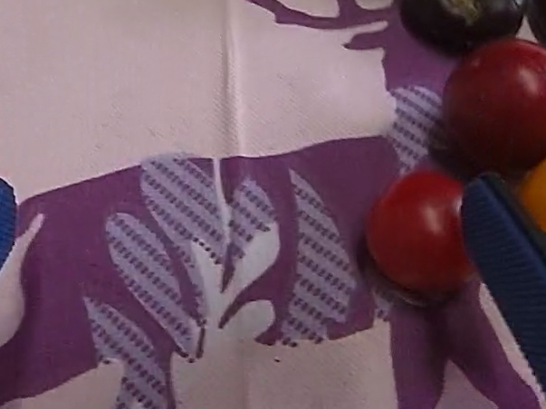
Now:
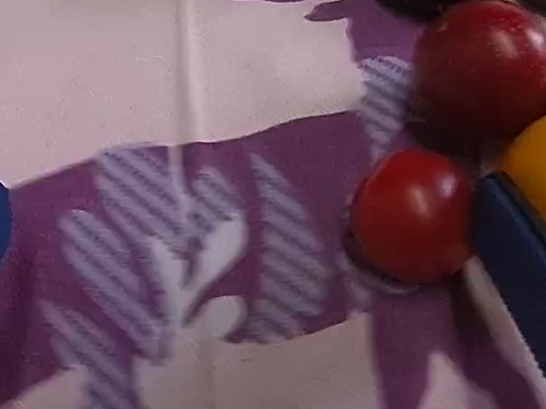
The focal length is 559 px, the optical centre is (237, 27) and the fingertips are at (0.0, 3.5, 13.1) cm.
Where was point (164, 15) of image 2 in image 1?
[211, 34]
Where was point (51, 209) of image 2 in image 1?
[98, 211]
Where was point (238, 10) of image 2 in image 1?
[281, 34]
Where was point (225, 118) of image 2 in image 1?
[267, 135]
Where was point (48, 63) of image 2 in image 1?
[98, 72]
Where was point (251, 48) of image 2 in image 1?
[292, 71]
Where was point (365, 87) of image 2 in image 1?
[396, 114]
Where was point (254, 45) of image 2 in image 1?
[295, 69]
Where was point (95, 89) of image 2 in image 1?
[145, 99]
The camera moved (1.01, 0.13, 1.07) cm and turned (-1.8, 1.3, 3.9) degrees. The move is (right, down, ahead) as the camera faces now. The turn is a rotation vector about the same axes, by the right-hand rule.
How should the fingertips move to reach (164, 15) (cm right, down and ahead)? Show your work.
Match in image 1: (211, 34)
Lens distortion: small
Corrected for the turn = (211, 34) rotated by (1.8, -1.3, -3.9) degrees = (198, 19)
Parallax in x = 198 - 164 = 34 px
Pixels from centre = 198 - 237 = -39 px
Depth = (focal length * move right - pixels from centre * move ahead) / parallax = (559 * 1.01 - (-39) * 1.07) / 34 = (564.59 - (-41.73)) / 34 = 606.32 / 34 = 17.8 cm
Right of the camera = (x - centre x) * depth / focal length = (164 - 237) * 17.8 / 559 = -2.3 cm
Down from the camera = (y - centre y) * depth / focal length = (15 - 27) * 17.8 / 559 = -0.4 cm
From the fingertips = (right, down, depth) - fingertips = (-2.3, -0.4, 17.8) - (0.0, 3.5, 13.1) = (-2.3, -3.9, 4.7) cm
Would closing now pinch that exact spot? no
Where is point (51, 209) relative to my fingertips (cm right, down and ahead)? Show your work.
Match in image 1: (98, 211)
Lens distortion: too large to triangulate
Depth by eye ~ 13.7 cm
Right of the camera ~ -4.9 cm
Down from the camera ~ 4.8 cm
From the fingertips = (right, down, depth) - fingertips = (-4.9, 4.8, 13.7) - (0.0, 3.5, 13.1) = (-4.9, 1.3, 0.6) cm
Would closing now pinch that exact spot? maybe
